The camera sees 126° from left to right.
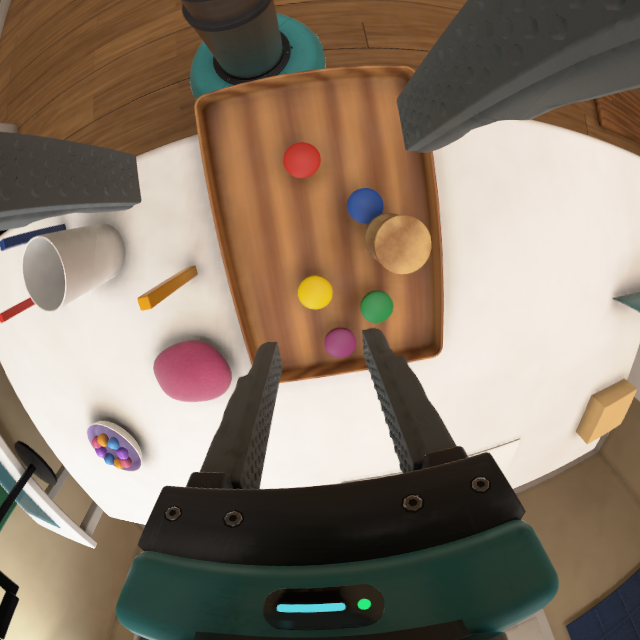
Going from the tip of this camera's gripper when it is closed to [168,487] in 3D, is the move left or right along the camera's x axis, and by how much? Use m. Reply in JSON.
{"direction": "left", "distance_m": 0.038}

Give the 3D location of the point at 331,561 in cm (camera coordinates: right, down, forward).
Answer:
(0.2, 4.2, 3.9)

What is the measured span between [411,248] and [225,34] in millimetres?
489

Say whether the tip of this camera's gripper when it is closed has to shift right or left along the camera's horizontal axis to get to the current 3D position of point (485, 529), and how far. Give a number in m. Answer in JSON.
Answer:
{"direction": "right", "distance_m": 0.030}

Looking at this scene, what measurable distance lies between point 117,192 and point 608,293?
730 millimetres

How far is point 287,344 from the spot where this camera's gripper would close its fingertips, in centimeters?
23.6

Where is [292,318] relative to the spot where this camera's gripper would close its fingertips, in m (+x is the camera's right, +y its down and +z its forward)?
(-0.037, -0.019, 0.216)

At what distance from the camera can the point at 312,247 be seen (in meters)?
0.348

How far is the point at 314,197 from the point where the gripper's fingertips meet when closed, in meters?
0.226

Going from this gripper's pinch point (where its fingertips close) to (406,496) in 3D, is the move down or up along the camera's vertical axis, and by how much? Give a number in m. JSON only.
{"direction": "down", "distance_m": 0.019}

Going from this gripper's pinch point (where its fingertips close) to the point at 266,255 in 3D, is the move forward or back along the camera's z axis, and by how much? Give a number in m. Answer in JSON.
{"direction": "forward", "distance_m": 0.183}

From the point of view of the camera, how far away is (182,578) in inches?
1.33

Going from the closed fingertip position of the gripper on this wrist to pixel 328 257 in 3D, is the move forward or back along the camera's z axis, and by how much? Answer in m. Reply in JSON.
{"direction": "forward", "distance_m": 0.186}

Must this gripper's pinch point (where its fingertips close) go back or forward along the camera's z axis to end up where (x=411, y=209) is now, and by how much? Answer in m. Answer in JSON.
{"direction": "forward", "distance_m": 0.165}

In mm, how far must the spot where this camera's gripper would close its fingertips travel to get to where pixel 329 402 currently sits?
300

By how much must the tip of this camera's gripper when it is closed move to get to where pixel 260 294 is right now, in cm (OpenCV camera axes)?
(-7.8, -4.9, 20.2)

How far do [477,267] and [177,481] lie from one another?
0.718 m

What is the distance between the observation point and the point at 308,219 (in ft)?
1.099

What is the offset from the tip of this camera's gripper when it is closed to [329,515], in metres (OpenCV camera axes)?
(0.001, 0.022, -0.119)

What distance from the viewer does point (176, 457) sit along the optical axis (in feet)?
1.631
